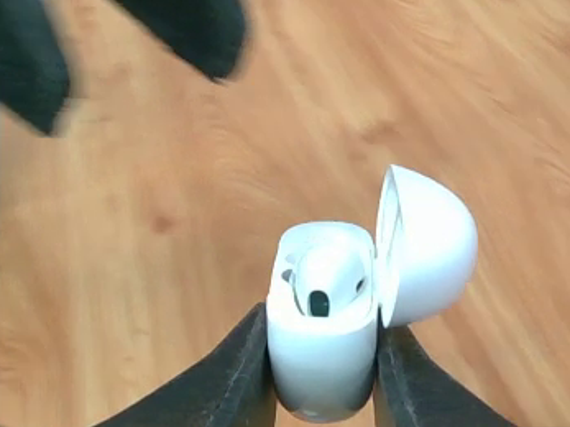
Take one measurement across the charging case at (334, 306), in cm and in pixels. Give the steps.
Physical size: about 4.7 cm
Opposite edges: (273, 377), (440, 185)
Size in pixels = sqrt((440 - 273)^2 + (377 - 185)^2) = 254 px
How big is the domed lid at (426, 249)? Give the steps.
Physical size: about 2.6 cm
Opposite edges: (426, 178), (426, 317)
Size in pixels = 317 - 178 = 139 px
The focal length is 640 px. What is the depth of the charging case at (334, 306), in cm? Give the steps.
Depth = focal length * physical size / size in pixels = 640 * 4.7 / 254 = 11.8 cm
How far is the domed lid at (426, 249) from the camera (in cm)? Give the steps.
Depth = focal length * physical size / size in pixels = 640 * 2.6 / 139 = 12.0 cm
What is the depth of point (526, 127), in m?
0.464
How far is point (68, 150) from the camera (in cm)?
48.4
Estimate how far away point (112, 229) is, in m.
0.431
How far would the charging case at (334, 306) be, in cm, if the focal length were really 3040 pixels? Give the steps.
Depth = focal length * physical size / size in pixels = 3040 * 4.7 / 254 = 56.3 cm
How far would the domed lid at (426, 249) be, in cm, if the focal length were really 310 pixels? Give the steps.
Depth = focal length * physical size / size in pixels = 310 * 2.6 / 139 = 5.8 cm
